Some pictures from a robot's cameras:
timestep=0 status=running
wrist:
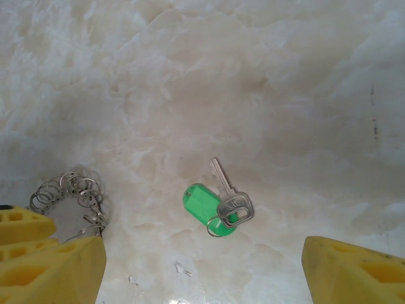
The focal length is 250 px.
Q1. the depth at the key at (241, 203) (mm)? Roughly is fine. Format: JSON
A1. {"result_mm": 176}

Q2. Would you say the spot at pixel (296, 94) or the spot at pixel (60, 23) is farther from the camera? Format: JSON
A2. {"result": "spot at pixel (60, 23)"}

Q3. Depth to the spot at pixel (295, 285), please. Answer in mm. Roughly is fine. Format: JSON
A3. {"result_mm": 155}

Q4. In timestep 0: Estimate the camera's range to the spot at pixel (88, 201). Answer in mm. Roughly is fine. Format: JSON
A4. {"result_mm": 253}

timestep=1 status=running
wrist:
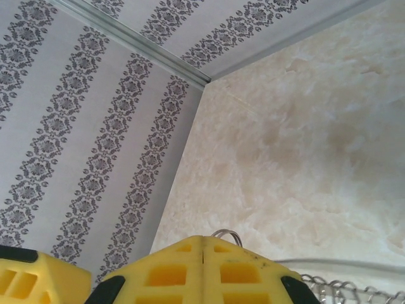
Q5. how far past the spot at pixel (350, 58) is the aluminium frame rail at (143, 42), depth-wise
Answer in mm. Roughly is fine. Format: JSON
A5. {"result_mm": 354}

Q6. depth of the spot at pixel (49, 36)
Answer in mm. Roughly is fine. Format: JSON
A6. {"result_mm": 624}

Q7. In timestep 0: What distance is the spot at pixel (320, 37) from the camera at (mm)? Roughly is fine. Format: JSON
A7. {"result_mm": 170}

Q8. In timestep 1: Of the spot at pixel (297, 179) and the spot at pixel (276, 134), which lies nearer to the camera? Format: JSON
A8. {"result": "spot at pixel (297, 179)"}

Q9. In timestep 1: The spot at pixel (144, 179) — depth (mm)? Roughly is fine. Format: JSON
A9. {"result_mm": 749}

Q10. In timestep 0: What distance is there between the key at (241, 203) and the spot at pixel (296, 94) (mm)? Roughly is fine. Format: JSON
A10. {"result_mm": 85}

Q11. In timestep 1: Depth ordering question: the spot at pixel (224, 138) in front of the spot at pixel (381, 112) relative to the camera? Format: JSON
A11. {"result": false}

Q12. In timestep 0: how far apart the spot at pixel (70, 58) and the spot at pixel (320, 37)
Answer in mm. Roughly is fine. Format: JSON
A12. {"result_mm": 285}

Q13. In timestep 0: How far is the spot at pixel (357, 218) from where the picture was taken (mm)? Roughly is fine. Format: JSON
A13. {"result_mm": 145}

